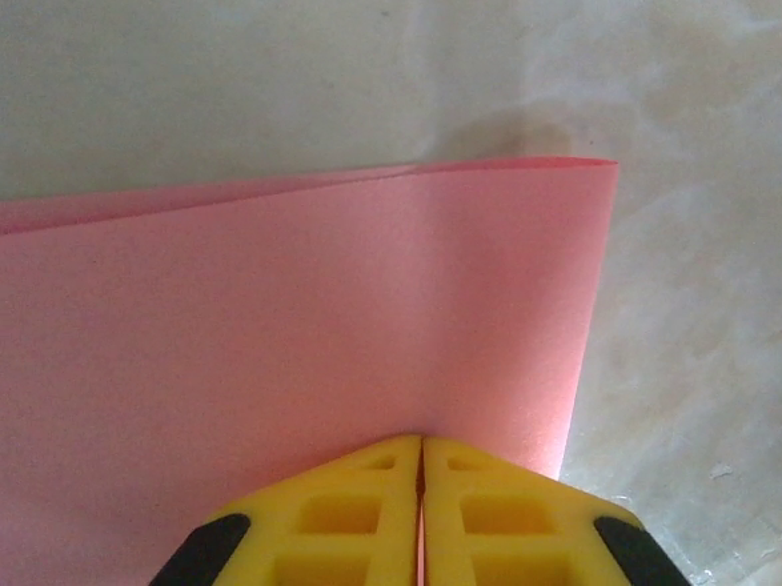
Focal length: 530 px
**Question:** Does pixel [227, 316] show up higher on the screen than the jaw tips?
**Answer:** yes

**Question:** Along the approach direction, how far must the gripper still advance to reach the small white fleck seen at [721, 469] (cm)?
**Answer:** roughly 4.3 centimetres

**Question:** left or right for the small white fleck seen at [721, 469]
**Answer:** right

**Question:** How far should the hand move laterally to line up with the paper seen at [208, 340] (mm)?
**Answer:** 28 millimetres to the left

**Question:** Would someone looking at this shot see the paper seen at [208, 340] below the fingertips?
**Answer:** no

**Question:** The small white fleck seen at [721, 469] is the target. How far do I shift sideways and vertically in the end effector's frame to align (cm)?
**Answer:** 8.8 centimetres to the right, 4.8 centimetres down

